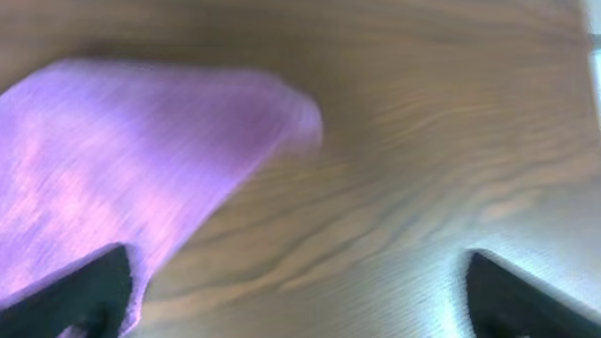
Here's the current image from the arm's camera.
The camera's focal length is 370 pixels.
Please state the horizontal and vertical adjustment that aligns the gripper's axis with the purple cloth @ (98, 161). left 12.6 cm; down 3.7 cm
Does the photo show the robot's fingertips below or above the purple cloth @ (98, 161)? below
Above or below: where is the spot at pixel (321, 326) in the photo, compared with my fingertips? below
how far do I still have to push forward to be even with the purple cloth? 13.5 cm
